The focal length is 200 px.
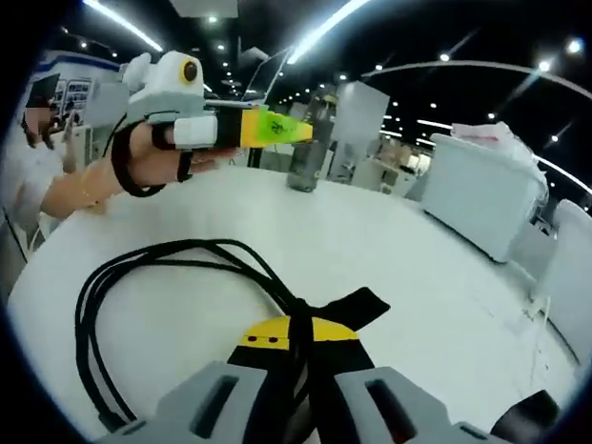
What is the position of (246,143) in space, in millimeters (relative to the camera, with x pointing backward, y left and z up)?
(-124, 33, 52)

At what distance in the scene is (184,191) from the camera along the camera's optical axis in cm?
30.3

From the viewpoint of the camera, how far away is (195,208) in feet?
0.853

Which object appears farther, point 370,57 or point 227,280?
point 370,57

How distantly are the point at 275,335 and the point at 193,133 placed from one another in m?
0.133

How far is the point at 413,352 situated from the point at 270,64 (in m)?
0.909

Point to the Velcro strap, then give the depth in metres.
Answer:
[359,306], 0.165 metres

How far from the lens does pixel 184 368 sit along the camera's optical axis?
0.081m

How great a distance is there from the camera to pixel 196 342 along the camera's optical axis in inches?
3.95

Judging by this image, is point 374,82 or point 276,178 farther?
point 374,82

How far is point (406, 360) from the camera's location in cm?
11.1

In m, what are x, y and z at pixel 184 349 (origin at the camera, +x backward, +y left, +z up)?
(-0.092, 0.071, -0.079)

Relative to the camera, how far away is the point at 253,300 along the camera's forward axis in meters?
0.147

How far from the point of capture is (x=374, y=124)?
4.444m

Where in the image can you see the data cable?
[164,268]

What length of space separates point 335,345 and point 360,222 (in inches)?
12.10

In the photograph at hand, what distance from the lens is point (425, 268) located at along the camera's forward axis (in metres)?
0.251

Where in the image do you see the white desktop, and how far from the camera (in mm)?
[439,277], 233 mm

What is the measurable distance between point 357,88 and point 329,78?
2.637 feet

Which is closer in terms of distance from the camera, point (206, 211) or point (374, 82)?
point (206, 211)
